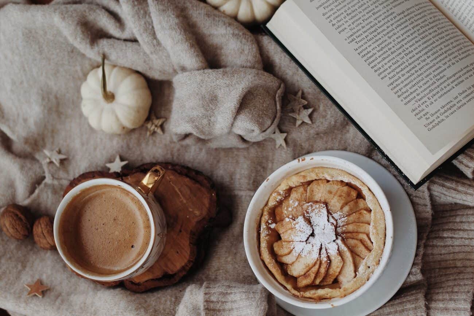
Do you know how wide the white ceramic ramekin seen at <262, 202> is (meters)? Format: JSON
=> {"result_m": 0.128}
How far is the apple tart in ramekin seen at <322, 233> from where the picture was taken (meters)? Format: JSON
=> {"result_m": 0.554}
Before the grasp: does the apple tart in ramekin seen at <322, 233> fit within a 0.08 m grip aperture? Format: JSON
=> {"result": false}
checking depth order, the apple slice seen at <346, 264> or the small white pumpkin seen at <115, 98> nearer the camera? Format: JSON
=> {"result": "apple slice"}
